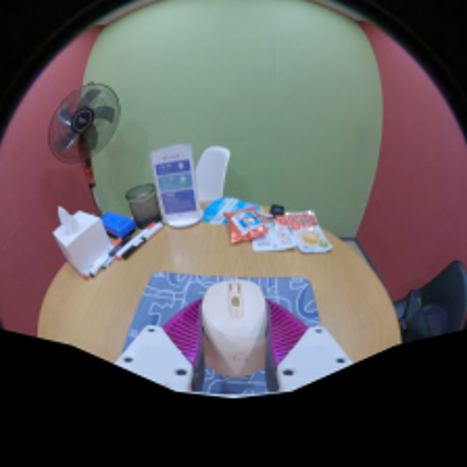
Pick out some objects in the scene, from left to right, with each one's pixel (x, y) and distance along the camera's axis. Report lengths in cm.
1. white tissue box: [86, 244]; 30.4 cm
2. marker pen: [101, 261]; 33.4 cm
3. blue whiteboard eraser: [115, 224]; 40.8 cm
4. dark mesh pen holder: [142, 201]; 42.1 cm
5. marker pen: [151, 230]; 43.1 cm
6. blue patterned mouse pad: [165, 295]; 29.3 cm
7. white sign stand: [176, 182]; 41.1 cm
8. white chair: [211, 169]; 85.8 cm
9. blue plastic packet: [213, 213]; 50.8 cm
10. red snack packet: [244, 226]; 42.1 cm
11. red snack packet: [303, 219]; 46.4 cm

